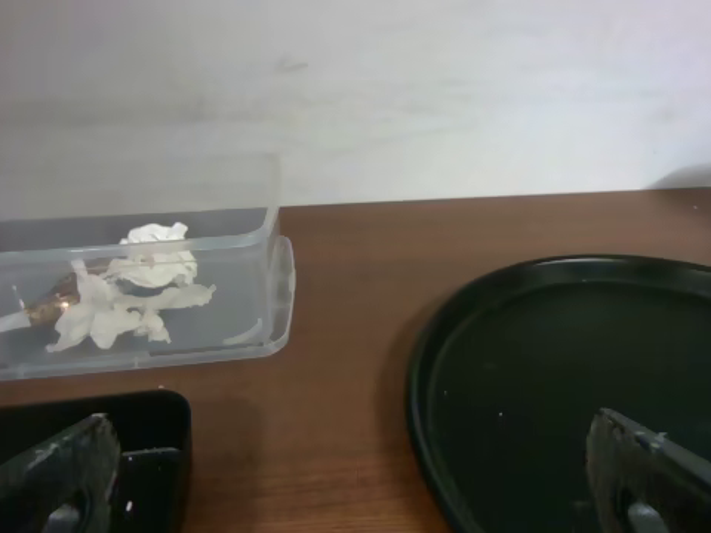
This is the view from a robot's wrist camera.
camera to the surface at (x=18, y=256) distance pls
roughly 30.3 cm
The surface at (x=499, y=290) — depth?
roughly 43.1 cm
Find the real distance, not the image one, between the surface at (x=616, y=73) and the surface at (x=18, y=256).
roughly 62.3 cm
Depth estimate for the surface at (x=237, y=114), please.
roughly 58.7 cm
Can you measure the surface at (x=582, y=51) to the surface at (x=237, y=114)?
roughly 41.2 cm
